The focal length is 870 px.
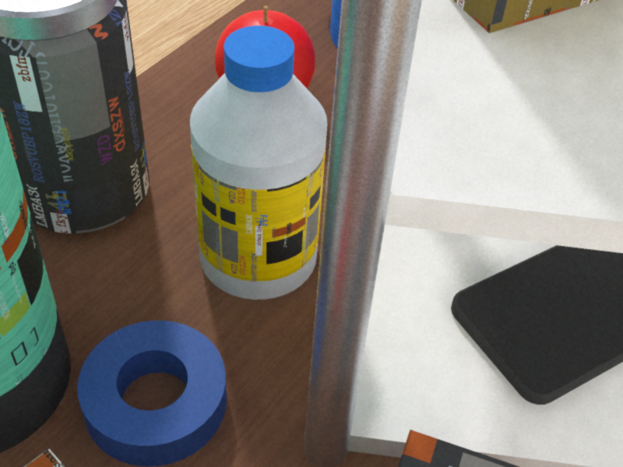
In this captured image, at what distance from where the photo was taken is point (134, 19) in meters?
2.211

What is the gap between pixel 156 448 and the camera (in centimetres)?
37.3

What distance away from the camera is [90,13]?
0.381 meters

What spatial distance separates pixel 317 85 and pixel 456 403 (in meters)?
0.254

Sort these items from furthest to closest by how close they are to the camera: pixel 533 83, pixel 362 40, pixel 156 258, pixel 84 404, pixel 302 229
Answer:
1. pixel 156 258
2. pixel 302 229
3. pixel 84 404
4. pixel 533 83
5. pixel 362 40

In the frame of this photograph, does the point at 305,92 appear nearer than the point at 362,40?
No

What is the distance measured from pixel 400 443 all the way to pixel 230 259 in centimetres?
12.2

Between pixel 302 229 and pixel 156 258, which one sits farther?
pixel 156 258

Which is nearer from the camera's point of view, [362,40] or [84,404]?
[362,40]

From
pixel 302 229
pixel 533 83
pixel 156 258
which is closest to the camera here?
pixel 533 83

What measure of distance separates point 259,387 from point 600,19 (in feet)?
0.730

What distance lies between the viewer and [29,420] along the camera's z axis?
1.260ft

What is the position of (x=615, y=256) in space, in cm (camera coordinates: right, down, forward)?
(15.8, 1.2, 45.1)

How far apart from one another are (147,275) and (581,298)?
0.730 feet

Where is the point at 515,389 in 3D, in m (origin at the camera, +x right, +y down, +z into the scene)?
(0.095, 0.072, 0.401)

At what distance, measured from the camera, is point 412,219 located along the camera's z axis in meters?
0.278

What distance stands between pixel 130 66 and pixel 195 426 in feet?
0.578

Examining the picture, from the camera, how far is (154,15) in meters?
2.227

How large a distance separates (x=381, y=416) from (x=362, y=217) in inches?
6.05

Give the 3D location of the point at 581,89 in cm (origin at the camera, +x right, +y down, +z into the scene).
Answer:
(9.7, -5.2, 31.1)

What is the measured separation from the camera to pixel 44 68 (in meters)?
0.385

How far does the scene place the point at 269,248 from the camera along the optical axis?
0.420 metres

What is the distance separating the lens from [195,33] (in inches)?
86.07
